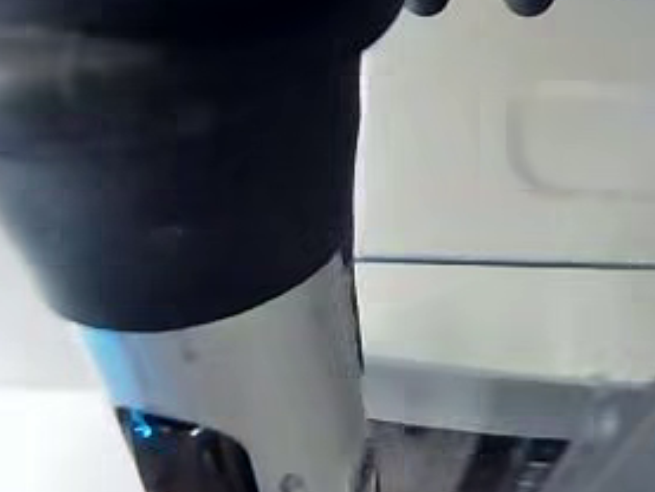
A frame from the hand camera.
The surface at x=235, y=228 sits 75 mm from the camera.
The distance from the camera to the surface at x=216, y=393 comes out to 93 mm.
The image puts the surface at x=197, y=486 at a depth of 105 mm.
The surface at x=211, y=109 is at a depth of 63 mm.
